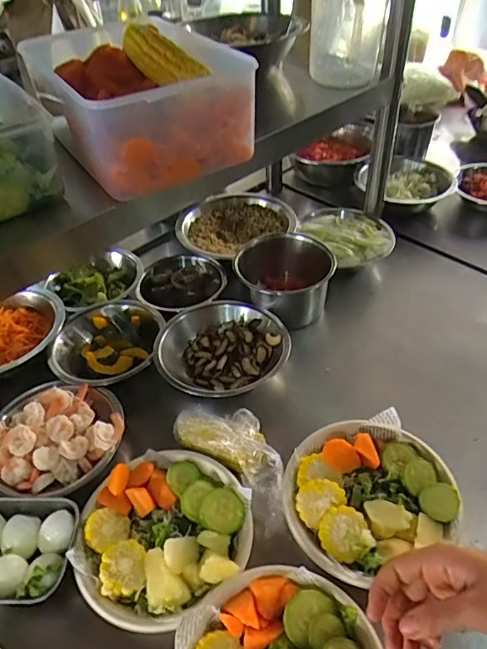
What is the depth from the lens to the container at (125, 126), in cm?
55.4
